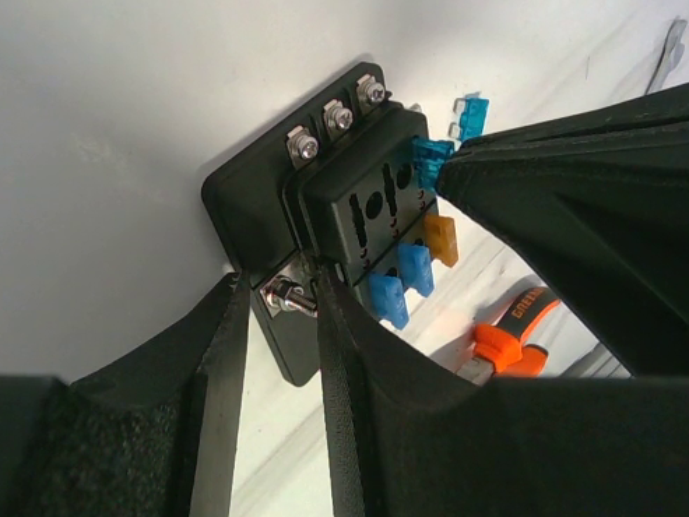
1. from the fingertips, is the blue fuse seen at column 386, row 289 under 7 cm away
yes
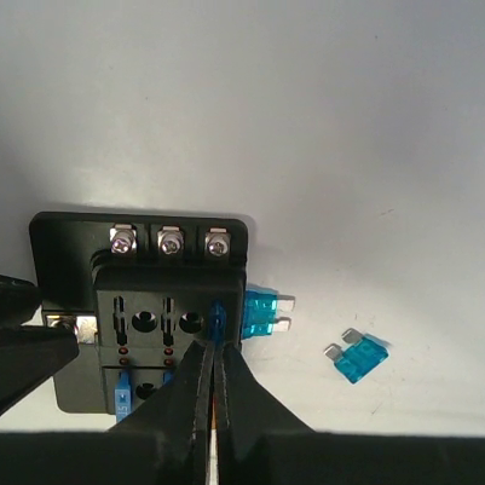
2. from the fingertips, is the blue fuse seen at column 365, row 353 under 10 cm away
yes
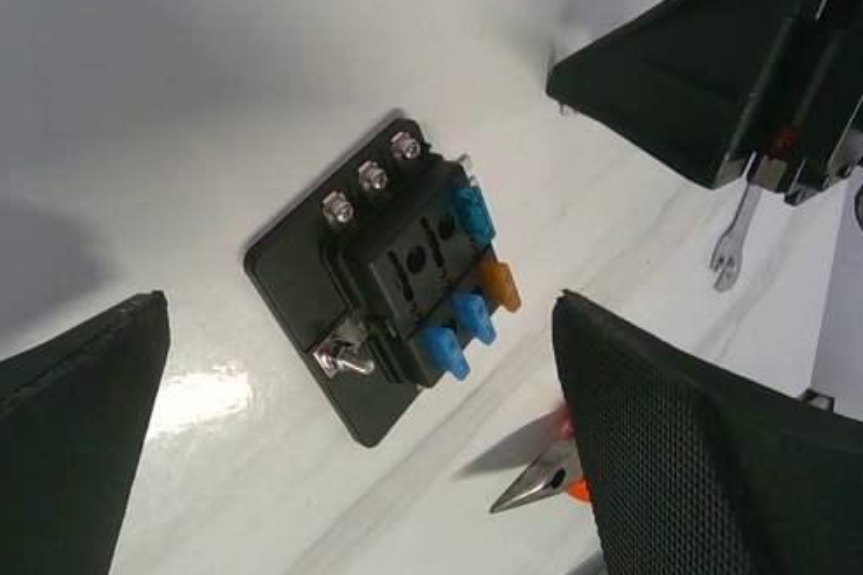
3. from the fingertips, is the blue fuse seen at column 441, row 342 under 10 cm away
yes
